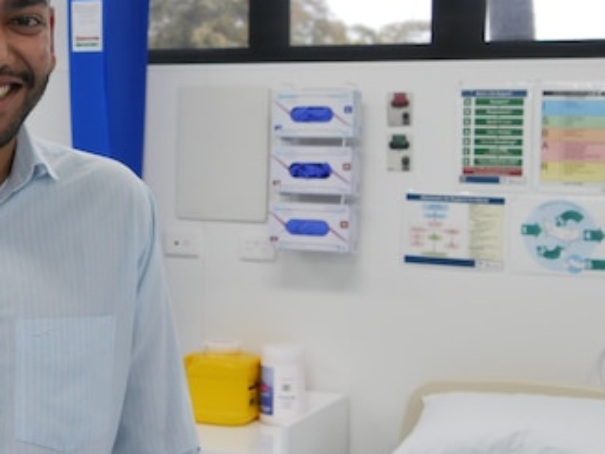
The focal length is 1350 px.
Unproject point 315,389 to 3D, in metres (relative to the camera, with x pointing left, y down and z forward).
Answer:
(-0.04, 0.50, 4.18)

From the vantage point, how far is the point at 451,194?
3990 mm

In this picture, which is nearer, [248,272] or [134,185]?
[134,185]

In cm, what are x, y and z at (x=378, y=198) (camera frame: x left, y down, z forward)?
(-22, -9, 407)

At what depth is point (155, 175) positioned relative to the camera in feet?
14.1

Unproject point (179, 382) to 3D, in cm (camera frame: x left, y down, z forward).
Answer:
(15, 19, 164)

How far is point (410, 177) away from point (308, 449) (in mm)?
845

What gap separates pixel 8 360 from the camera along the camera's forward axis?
4.52 ft

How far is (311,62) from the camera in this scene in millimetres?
4208

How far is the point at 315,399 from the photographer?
13.4ft

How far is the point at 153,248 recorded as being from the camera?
1627 mm

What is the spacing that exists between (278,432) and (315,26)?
51.6 inches

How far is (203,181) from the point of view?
4.22 m

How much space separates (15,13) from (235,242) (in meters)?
2.89

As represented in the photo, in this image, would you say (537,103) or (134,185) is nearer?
(134,185)

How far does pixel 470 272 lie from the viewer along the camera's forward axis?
13.1 ft

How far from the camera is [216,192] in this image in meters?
4.21

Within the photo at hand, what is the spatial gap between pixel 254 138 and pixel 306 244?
1.24 ft

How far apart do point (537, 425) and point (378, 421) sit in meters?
0.65

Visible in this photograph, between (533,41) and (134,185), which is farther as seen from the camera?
(533,41)

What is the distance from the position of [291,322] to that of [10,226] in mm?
2790
